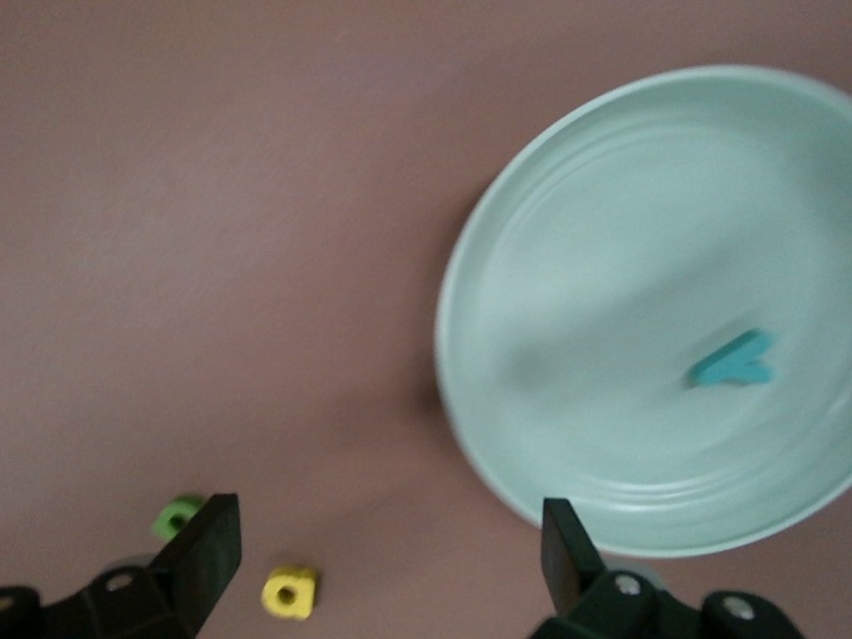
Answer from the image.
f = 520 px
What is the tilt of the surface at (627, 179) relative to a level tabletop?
About 7°.
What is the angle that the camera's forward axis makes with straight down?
About 13°.
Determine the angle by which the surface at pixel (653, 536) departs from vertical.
About 47°.
